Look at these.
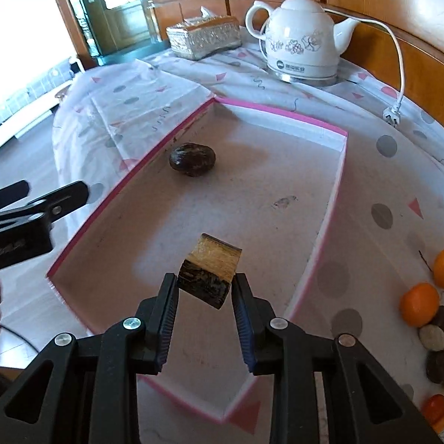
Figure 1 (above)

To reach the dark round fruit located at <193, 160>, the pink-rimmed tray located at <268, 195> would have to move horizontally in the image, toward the left.
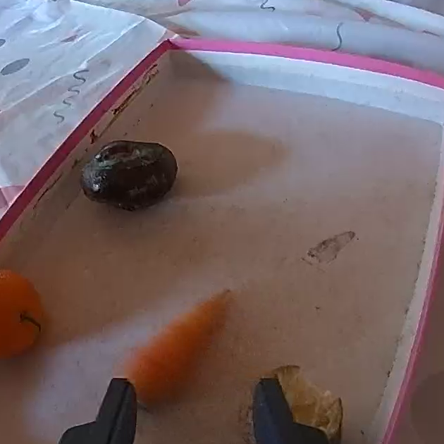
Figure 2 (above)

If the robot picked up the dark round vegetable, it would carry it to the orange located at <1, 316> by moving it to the left in the frame.
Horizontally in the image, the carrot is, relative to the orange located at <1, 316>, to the right.
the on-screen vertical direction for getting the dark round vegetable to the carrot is down
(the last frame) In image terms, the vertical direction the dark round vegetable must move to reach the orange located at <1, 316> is down.
